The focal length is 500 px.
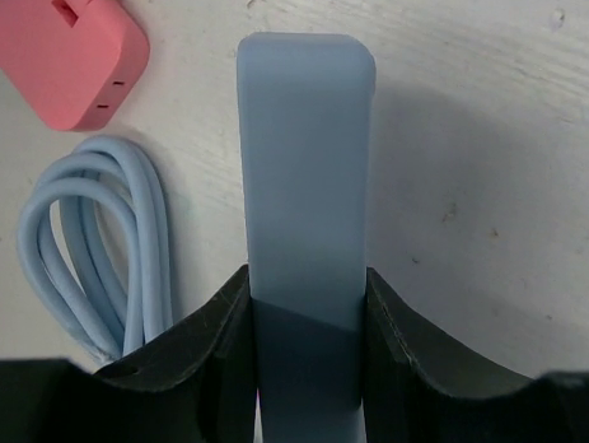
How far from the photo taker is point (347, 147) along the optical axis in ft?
0.339

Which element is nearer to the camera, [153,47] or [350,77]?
[350,77]

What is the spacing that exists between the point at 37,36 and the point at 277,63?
0.148m

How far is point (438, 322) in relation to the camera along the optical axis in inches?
6.68

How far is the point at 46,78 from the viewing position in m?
0.203

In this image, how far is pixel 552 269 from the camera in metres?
0.152

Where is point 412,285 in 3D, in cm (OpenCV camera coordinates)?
(4.1, 2.2, 17.1)

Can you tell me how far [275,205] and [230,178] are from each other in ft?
0.292

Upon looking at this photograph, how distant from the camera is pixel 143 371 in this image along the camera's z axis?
76mm

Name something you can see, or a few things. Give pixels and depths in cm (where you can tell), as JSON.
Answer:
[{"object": "light-blue outlet block", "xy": [305, 159], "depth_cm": 10.5}, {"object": "coiled light-blue cable", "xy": [102, 236]}]

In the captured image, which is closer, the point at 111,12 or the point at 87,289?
the point at 111,12

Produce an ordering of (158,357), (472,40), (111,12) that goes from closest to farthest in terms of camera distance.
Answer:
(158,357)
(472,40)
(111,12)

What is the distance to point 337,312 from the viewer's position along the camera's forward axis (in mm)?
118

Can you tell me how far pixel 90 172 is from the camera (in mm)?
211

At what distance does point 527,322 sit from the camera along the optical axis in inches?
6.20

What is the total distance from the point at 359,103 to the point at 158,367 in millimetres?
61

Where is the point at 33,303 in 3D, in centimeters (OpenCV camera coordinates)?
(-13.0, 4.1, 25.4)

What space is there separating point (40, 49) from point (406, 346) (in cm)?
19.0
